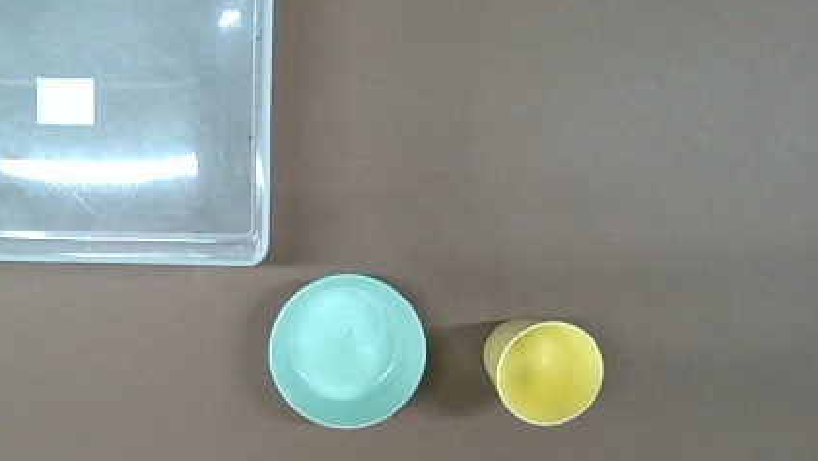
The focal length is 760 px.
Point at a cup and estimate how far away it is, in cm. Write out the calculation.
Location: (546, 366)
Edge pixels: (488, 372), (603, 372)
Apparent size = 603 - 488 = 115 px
Actual size ~ 8.2 cm
Distance from the camera = focal length * actual size / apparent size = 760 * 8.2 / 115 = 54.2 cm
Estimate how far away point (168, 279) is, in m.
0.611
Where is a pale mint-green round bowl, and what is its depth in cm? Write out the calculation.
Location: (346, 351)
Edge pixels: (269, 352), (424, 352)
Apparent size = 424 - 269 = 155 px
Actual size ~ 12.2 cm
Distance from the camera = focal length * actual size / apparent size = 760 * 12.2 / 155 = 59.8 cm
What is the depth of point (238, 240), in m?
0.607
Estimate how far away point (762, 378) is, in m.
0.628
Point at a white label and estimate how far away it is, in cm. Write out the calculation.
Location: (63, 98)
Edge pixels: (37, 102), (94, 102)
Apparent size = 94 - 37 = 57 px
Actual size ~ 4.4 cm
Distance from the camera = focal length * actual size / apparent size = 760 * 4.4 / 57 = 58.7 cm
